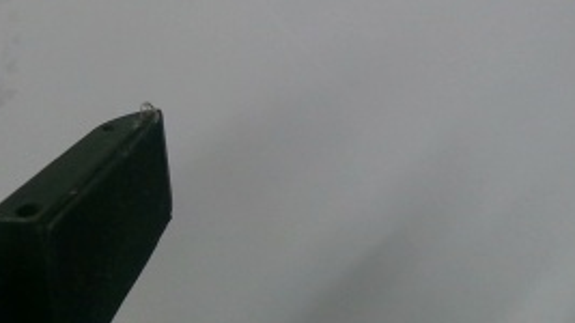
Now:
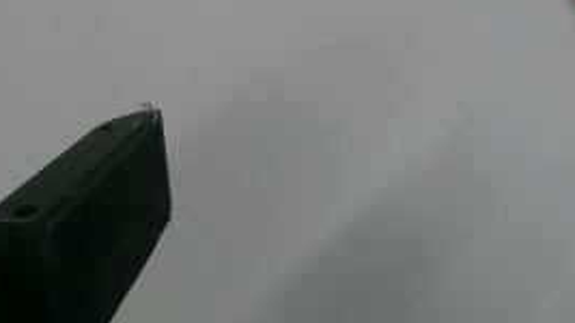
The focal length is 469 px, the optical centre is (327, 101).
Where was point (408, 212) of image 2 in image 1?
[459, 220]
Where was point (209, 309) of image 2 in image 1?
[275, 294]
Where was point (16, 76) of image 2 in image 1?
[91, 73]
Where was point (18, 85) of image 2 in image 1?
[94, 81]
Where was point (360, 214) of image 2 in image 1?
[415, 218]
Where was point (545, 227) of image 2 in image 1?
out of view
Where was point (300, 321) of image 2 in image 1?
[359, 310]
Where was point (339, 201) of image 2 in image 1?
[395, 206]
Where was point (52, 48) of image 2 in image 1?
[126, 50]
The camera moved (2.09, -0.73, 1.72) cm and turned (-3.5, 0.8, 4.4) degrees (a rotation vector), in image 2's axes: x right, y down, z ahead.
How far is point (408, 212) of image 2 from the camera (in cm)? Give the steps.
Match in image 1: (459, 220)
Lens distortion: small
Corrected for the turn = (459, 220) rotated by (3.5, -0.8, -4.4) degrees = (458, 180)
Disparity in x = 458 - 408 = 50 px
Pixels from centre = 458 - 327 = 131 px
Depth = (focal length * move right - pixels from centre * move ahead) / disparity = (469 * 2.09 - 131 * 1.72) / 50 = (980.21 - 225.32) / 50 = 754.89 / 50 = 15.1 cm
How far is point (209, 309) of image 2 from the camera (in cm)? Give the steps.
Match in image 1: (275, 294)
Lens distortion: small
Corrected for the turn = (275, 294) rotated by (3.5, -0.8, -4.4) degrees = (283, 265)
Disparity in x = 283 - 209 = 74 px
Pixels from centre = 283 - 327 = -44 px
Depth = (focal length * move right - pixels from centre * move ahead) / disparity = (469 * 2.09 - (-44) * 1.72) / 74 = (980.21 - (-75.68)) / 74 = 1055.89 / 74 = 14.3 cm
